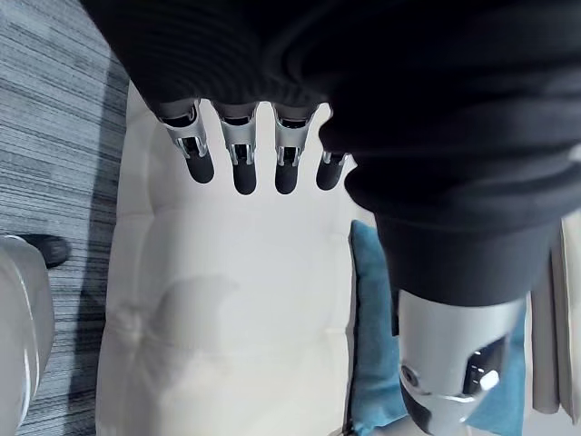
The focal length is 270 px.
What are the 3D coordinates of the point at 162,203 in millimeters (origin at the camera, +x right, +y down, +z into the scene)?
(-198, -33, 400)

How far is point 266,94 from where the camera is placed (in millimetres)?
74

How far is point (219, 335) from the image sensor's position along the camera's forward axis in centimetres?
34.8

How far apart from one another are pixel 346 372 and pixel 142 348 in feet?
1.310

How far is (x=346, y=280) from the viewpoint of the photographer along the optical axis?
58.0cm

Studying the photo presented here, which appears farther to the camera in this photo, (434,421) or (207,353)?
(207,353)

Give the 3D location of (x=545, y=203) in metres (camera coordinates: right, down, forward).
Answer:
(0.043, -0.004, 0.047)

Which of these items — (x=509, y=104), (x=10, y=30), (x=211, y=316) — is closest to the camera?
(x=509, y=104)

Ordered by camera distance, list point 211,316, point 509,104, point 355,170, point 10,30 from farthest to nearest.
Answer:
point 10,30
point 211,316
point 355,170
point 509,104

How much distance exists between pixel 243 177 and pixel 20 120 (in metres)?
0.580

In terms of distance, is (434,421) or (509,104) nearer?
(509,104)

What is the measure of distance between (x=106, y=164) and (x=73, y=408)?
0.463m

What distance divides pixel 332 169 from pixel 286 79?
0.082 metres

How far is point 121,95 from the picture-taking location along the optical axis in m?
0.597

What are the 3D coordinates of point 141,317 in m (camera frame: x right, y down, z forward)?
(-0.226, 0.132, 0.396)

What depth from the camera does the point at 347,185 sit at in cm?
7.0

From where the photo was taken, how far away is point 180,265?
35.1cm

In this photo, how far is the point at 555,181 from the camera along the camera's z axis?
46 mm

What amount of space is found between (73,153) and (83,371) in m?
0.413

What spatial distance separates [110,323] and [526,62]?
0.610 meters

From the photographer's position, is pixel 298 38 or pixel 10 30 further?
pixel 10 30

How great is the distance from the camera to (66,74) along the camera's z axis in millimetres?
537

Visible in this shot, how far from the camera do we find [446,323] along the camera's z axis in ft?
0.200
